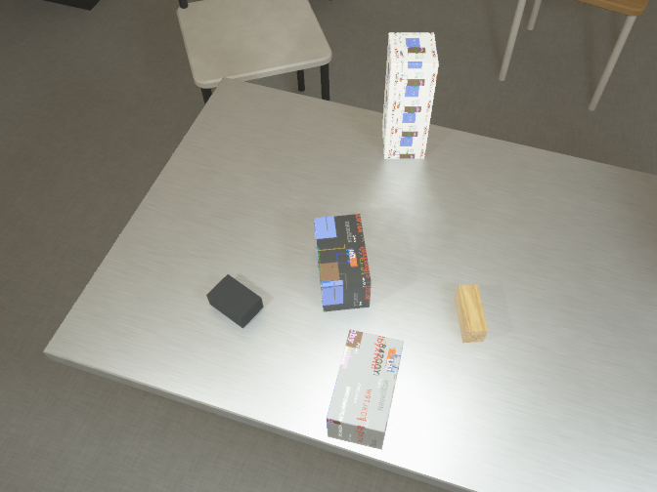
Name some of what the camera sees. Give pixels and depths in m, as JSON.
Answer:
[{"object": "block", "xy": [470, 313], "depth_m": 0.821}, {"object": "box", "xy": [235, 301], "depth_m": 0.848}]

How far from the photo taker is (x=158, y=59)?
2638mm

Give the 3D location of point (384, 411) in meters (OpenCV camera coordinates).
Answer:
(0.066, 0.193, 0.710)

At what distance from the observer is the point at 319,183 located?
100.1 cm

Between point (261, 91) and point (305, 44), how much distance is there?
904 mm

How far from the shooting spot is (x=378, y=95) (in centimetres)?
248.5

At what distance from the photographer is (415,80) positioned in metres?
0.888

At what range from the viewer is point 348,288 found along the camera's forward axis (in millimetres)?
819

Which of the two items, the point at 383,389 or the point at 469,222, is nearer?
the point at 383,389

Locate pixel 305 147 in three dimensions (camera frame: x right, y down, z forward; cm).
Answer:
(-3.9, -16.8, 104.6)

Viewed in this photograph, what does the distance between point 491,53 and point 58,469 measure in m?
2.237

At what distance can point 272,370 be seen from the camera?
819 millimetres

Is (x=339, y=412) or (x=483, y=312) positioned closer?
(x=339, y=412)

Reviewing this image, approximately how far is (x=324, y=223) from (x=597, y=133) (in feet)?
6.088

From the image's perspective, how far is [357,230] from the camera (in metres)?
0.857

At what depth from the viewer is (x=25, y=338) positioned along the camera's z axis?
1.906 metres

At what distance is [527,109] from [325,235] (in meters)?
1.838

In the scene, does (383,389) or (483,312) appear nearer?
(383,389)
